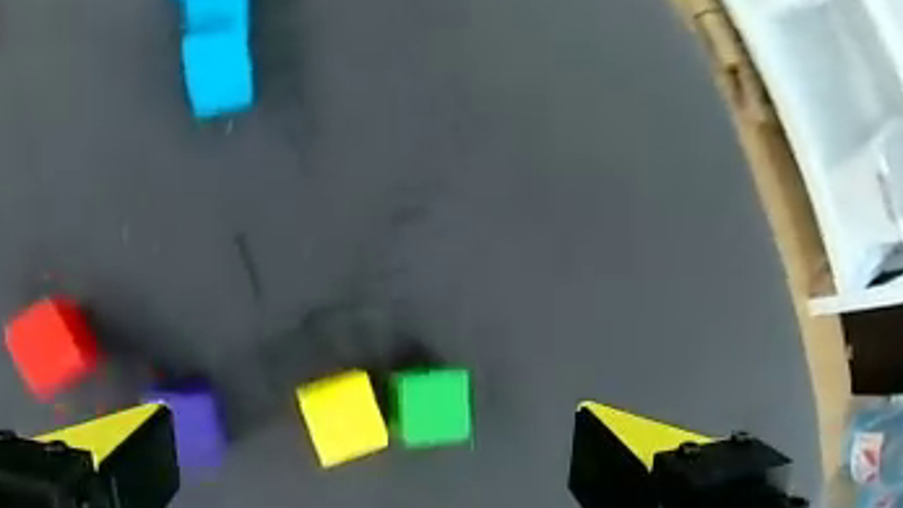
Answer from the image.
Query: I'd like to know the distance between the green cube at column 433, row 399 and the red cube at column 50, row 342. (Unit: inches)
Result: 6.5 inches
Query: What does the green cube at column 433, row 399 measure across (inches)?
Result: 1.3 inches
